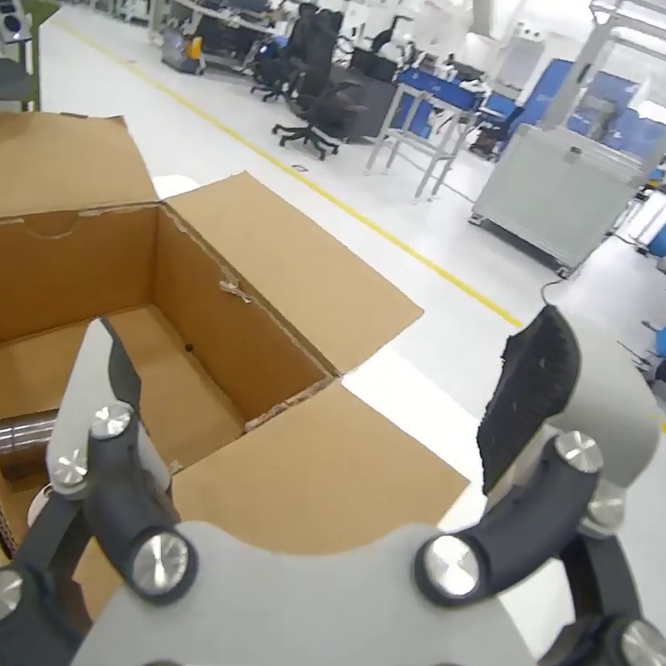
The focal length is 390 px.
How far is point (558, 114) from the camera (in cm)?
299.1
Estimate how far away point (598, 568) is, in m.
0.067
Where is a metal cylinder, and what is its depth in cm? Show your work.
Position in the image: (24, 437)
Edge pixels: (27, 415), (27, 475)
Span in pixels = 475 − 415 = 60 px
Real span ≈ 5.0 cm
Distance from the camera = focal length × real span / span in pixels = 390 × 5.0 / 60 = 32.5 cm
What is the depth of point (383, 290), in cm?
39.8
